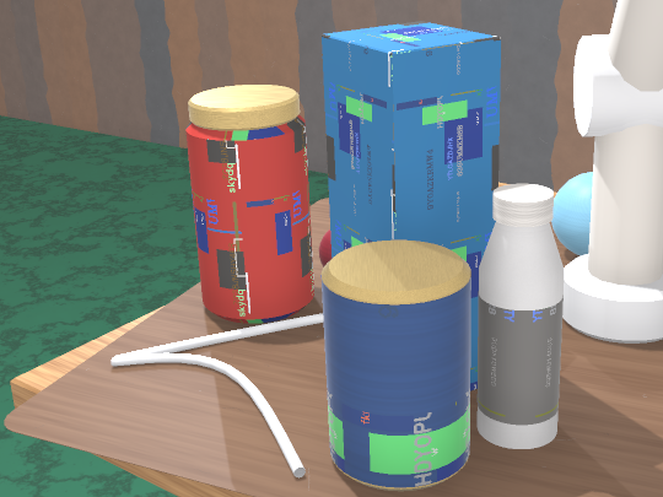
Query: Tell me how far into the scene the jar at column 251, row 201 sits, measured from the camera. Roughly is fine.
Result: The picture puts the jar at column 251, row 201 at a depth of 0.65 m.
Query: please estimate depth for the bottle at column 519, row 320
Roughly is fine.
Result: The bottle at column 519, row 320 appears at a camera distance of 0.50 m.
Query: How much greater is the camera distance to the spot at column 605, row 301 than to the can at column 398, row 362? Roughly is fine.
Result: Seen from the camera, the spot at column 605, row 301 lies further off than the can at column 398, row 362 by about 0.16 m.
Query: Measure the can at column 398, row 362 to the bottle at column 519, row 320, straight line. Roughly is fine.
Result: The vector from the can at column 398, row 362 to the bottle at column 519, row 320 has a length of 0.07 m.
